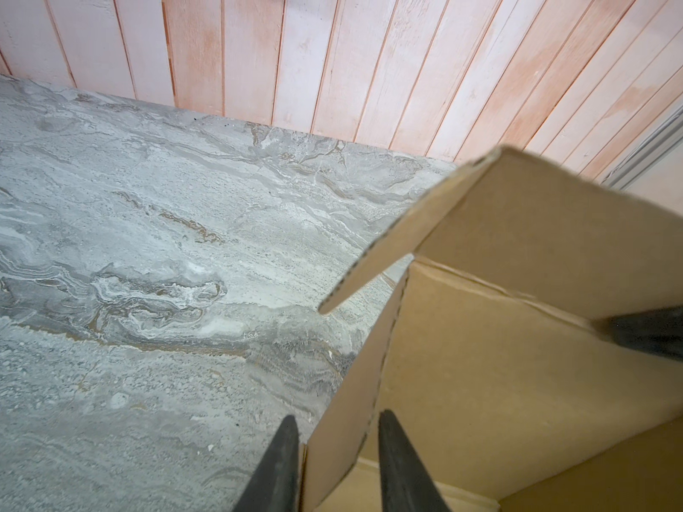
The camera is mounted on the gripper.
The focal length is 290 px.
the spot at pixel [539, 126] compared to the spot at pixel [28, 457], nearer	the spot at pixel [28, 457]
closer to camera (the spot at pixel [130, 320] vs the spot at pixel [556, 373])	the spot at pixel [556, 373]
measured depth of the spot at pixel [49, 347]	20.1 centimeters
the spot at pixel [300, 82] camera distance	42.4 centimeters
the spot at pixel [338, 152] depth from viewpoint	46.1 centimeters
